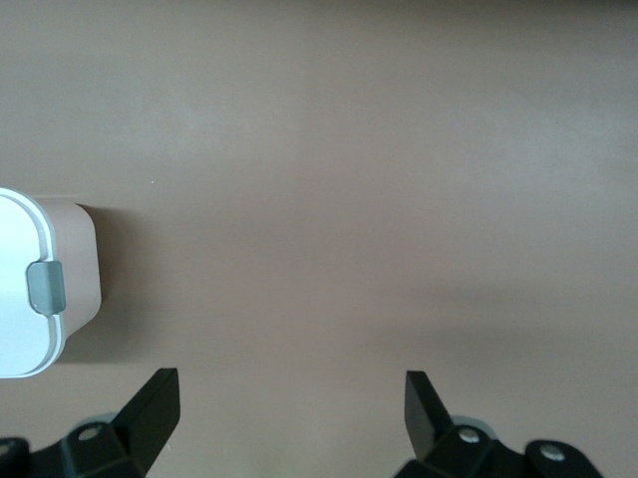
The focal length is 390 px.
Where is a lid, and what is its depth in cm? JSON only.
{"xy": [32, 283], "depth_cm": 46.0}
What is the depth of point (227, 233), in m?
0.602
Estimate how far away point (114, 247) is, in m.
0.607
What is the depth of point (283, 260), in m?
0.608
